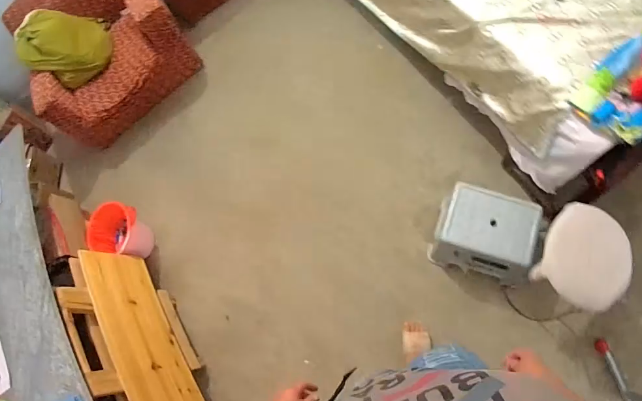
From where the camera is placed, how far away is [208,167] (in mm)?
1844

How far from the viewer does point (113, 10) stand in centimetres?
175.2

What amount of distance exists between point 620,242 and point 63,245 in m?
1.889

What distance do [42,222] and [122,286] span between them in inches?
20.93

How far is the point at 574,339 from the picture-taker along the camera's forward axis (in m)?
1.257

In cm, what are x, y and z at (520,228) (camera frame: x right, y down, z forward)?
(61.7, 8.8, 114.2)

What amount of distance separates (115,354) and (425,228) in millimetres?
1203

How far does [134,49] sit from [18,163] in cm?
79.1

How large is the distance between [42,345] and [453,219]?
1392 millimetres

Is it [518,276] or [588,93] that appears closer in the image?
[588,93]

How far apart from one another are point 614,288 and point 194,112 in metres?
1.935

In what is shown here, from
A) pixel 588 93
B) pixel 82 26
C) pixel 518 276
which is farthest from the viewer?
pixel 82 26

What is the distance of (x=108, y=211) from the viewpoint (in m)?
1.547

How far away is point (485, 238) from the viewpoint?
116.8 cm

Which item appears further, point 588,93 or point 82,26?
point 82,26

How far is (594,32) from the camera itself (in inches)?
34.36

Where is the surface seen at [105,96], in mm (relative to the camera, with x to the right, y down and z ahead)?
(-1045, -494, 1703)

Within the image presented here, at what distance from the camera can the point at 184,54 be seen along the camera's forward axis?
72.53 inches

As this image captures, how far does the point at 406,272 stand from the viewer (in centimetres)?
143.8

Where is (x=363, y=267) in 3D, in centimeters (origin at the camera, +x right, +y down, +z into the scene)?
(15.8, 24.9, 148.8)

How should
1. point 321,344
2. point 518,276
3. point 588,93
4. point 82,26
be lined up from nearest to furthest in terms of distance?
point 588,93 → point 518,276 → point 321,344 → point 82,26

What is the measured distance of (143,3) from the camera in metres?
1.540
